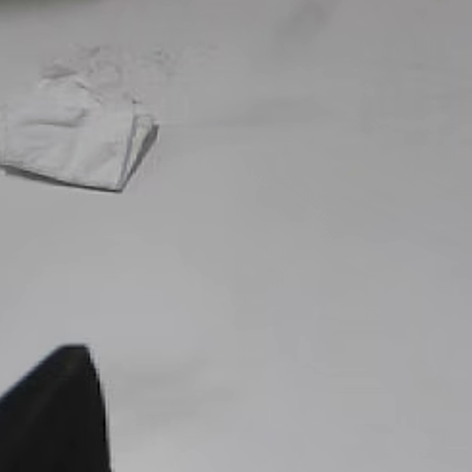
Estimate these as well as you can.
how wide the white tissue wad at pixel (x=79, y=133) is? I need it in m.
Maybe 0.068 meters.

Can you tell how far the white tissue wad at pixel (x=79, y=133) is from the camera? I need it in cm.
Its depth is about 42.4 centimeters.

